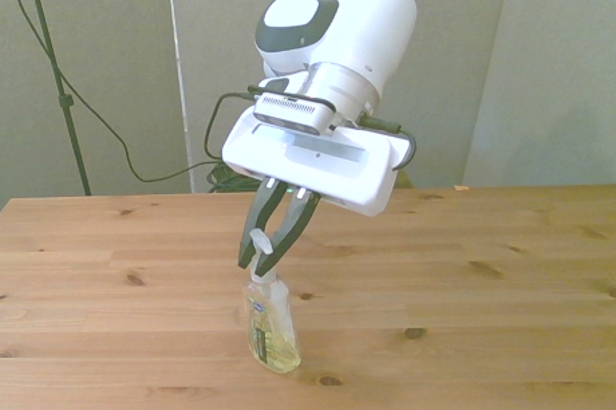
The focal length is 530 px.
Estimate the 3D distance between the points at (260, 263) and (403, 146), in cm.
18.2
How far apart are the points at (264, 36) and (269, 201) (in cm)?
19.3
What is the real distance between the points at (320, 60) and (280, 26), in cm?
6.9
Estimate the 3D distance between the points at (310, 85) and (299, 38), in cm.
6.2
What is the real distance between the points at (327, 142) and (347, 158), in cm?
3.2
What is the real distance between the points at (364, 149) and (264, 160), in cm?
11.1
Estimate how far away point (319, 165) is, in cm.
53.4
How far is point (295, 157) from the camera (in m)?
0.552
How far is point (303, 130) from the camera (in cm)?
56.0
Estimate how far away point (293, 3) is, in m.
0.584
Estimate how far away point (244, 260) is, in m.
0.554
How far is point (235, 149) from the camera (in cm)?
59.8
